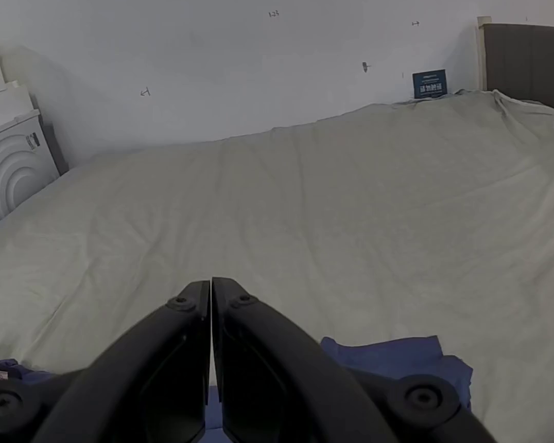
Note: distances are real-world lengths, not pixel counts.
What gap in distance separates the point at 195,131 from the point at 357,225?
95.8 centimetres

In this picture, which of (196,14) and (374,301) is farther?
(196,14)

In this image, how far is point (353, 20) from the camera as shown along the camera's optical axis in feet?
3.243

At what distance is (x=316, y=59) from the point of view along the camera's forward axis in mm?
1081

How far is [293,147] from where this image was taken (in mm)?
920

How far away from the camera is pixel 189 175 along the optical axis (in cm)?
86.6

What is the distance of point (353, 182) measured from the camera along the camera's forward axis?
674mm

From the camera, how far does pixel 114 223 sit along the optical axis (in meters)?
0.669

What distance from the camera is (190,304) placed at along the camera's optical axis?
0.089 m

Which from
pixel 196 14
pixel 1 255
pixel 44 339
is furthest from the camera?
pixel 196 14

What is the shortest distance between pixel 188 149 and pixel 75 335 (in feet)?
2.796

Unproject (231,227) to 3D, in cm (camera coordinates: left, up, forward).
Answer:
(9.2, -1.3, 60.5)

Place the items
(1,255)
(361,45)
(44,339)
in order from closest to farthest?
(44,339) → (1,255) → (361,45)

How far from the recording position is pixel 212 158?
3.136ft

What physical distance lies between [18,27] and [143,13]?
2.662ft

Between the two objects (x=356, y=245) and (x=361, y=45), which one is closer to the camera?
(x=356, y=245)

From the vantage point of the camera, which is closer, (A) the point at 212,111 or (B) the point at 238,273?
(B) the point at 238,273

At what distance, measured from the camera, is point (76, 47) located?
0.978m

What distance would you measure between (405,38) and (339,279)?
3.670 ft

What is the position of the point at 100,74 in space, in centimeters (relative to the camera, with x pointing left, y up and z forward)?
(81.7, 66.9, 107.0)

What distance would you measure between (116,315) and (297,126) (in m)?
0.947

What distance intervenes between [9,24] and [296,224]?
1801 mm

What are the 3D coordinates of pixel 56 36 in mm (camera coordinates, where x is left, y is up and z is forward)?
(1062, 873, 932)
